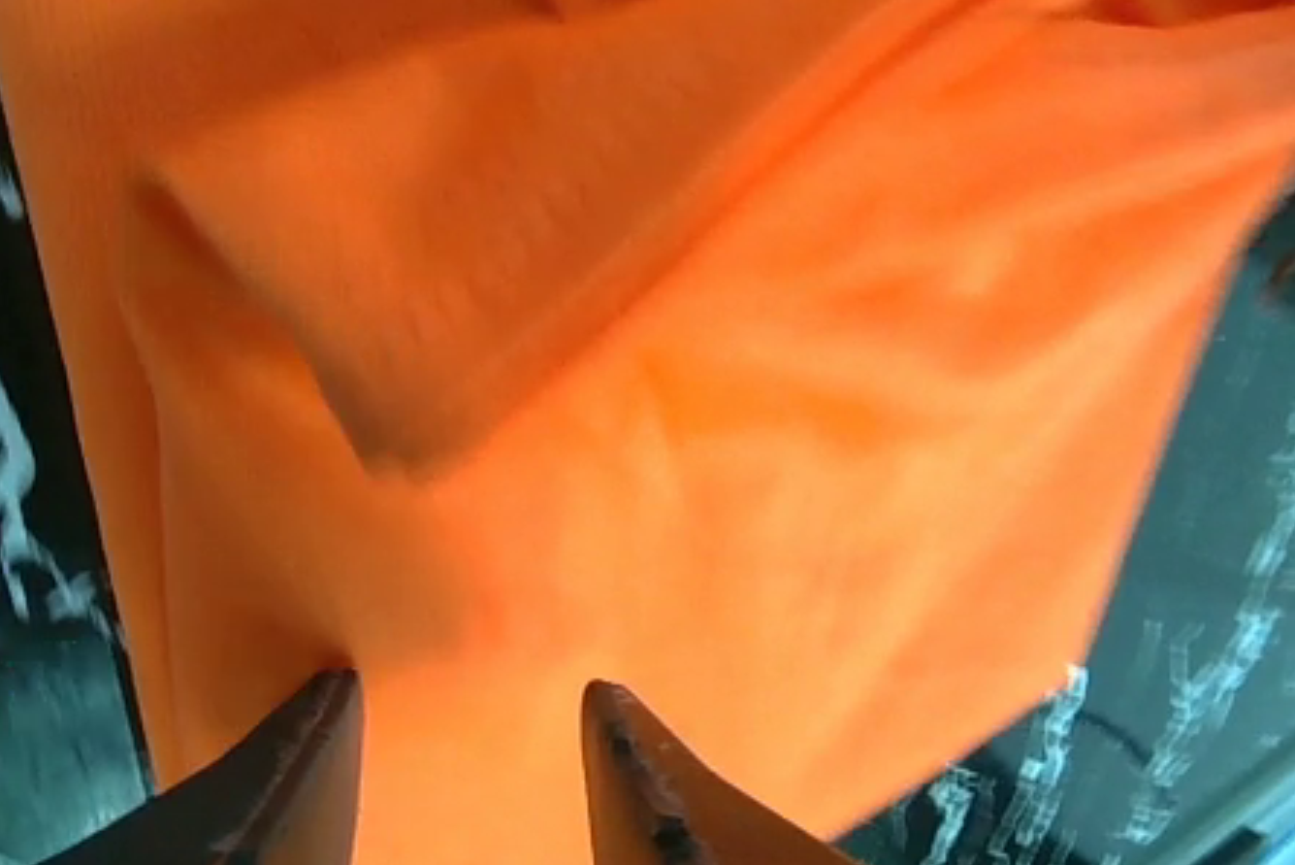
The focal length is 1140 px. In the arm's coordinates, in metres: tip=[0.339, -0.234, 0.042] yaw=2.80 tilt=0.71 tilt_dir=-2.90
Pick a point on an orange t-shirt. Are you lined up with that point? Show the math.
Orange t-shirt: at (659, 272)
Spot straight below the gripper: (424, 669)
Error right in the picture ~ 0.020 m
Error up in the picture ~ 0.056 m
Picture right, in the arm's axes = (cos(yaw), sin(yaw)) = (cos(2.80), sin(2.80)) = (-0.942, 0.335)
Picture up, in the arm's axes = (-sin(yaw), cos(yaw)) = (-0.335, -0.942)
Move = error right * picture right + error up * picture up = 0.020 * (-0.942, 0.335) + 0.056 * (-0.335, -0.942) = (-0.038, -0.046) m
Goal = tip + move = (0.339, -0.234) + (-0.038, -0.046) = (0.301, -0.280) m
Distance to move = sqrt((-0.038)**2 + (-0.046)**2) = 0.060 m
Lined up (within 0.02 m)? 0.060 >= 0.02, so no
